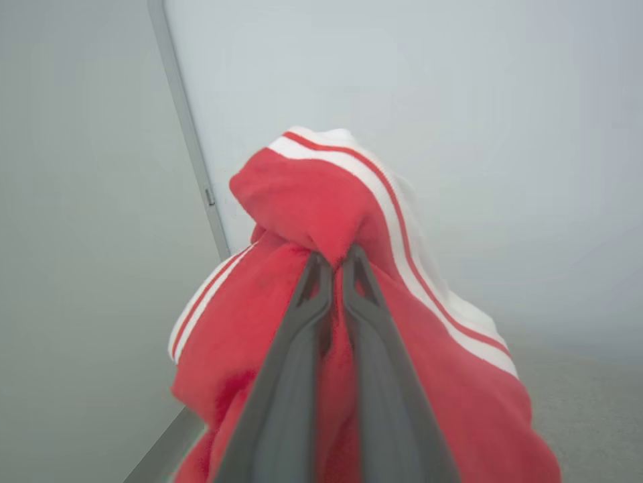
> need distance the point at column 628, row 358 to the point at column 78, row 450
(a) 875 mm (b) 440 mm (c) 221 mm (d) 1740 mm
a
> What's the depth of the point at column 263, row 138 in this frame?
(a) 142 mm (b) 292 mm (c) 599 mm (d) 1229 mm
c
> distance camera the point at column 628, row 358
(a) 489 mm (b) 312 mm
a
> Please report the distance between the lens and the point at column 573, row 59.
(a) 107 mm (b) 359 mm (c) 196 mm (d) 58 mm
b
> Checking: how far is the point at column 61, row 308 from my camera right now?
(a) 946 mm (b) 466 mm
b
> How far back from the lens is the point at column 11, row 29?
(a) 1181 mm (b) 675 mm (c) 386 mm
c
